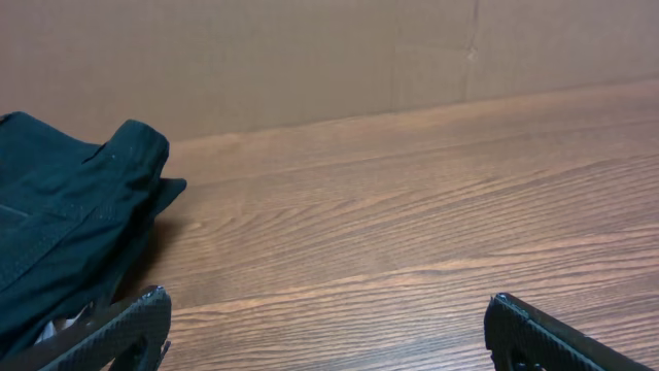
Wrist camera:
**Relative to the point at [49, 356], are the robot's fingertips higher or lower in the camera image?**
higher

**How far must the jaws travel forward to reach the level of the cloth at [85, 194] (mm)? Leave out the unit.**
158

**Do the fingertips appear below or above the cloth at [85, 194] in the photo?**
below

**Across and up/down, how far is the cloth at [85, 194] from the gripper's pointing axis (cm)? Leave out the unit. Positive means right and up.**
[-19.1, -4.7]

